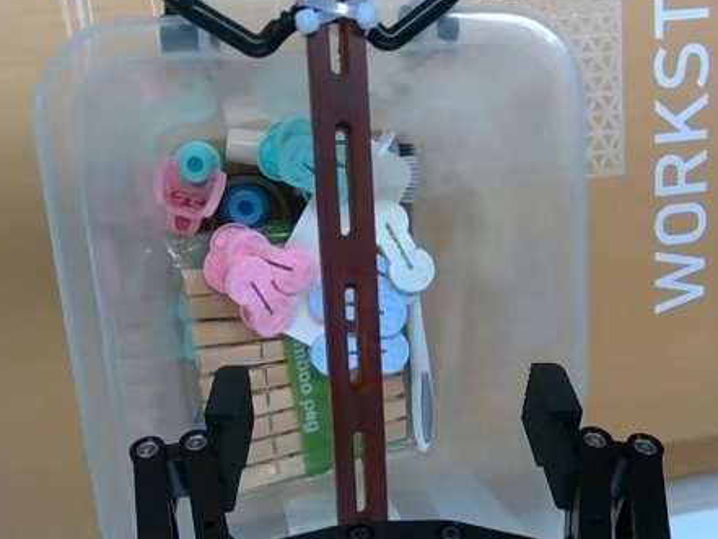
Along the viewing direction, how far away is the clips at pixel column 259, row 269 (mm)? Just the number. -> 326
the spot at pixel column 148, row 13 further from lens than the spot at pixel column 472, row 49
Reply YES or NO. -> YES
Estimate the distance from the camera to the handle at pixel column 420, row 375. Give it in mm. Just the number. -> 390
At what distance from the camera does the spot at pixel column 617, row 67 appear (mm)? Just the number. -> 409
What distance is the spot at pixel column 621, row 145 from the camera at (mm)? Just the number. -> 416
Please tell me whether the spot at pixel column 429, row 396 or the spot at pixel column 188, row 256 is farther from the camera. -> spot at pixel column 429, row 396
What is the distance between the camera and the spot at pixel column 28, row 243 (mm)? Just the number. -> 362
